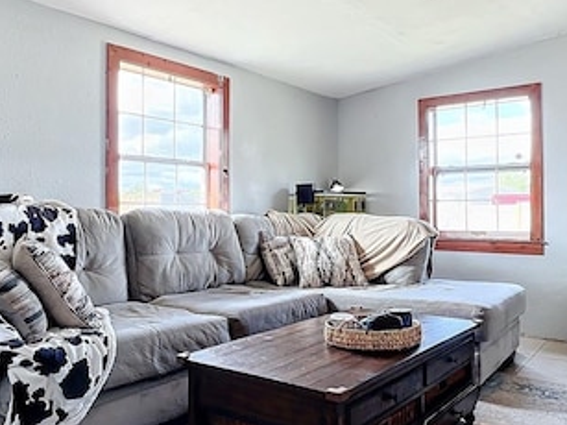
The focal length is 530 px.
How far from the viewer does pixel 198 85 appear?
436cm

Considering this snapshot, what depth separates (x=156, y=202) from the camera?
4.03 m

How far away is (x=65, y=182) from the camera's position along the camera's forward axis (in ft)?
11.1

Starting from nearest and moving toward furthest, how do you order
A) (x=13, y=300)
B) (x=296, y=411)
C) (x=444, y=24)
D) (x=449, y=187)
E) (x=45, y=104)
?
(x=296, y=411) → (x=13, y=300) → (x=45, y=104) → (x=444, y=24) → (x=449, y=187)

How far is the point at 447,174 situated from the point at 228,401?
378cm

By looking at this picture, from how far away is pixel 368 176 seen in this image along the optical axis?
5.57 metres

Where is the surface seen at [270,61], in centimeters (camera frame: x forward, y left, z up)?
(455, 10, 128)

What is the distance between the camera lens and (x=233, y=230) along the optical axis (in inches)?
160

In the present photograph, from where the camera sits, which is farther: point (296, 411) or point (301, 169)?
point (301, 169)

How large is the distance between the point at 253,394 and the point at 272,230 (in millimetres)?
2566

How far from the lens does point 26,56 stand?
10.4 ft

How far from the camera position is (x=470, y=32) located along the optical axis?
13.7 ft

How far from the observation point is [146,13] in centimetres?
349

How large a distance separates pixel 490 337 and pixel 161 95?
287 cm

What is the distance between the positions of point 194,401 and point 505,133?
389 centimetres

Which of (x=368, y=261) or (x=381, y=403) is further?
(x=368, y=261)

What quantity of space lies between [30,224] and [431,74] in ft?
12.7

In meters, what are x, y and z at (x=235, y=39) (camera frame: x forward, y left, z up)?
(4.02, 0.35, 1.29)

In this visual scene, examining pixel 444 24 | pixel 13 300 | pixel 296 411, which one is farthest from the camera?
pixel 444 24

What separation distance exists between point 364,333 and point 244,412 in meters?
0.54

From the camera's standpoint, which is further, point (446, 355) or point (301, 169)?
point (301, 169)

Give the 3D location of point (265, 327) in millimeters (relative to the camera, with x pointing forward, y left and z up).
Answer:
(3099, 102, -679)

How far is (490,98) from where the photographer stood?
481 cm
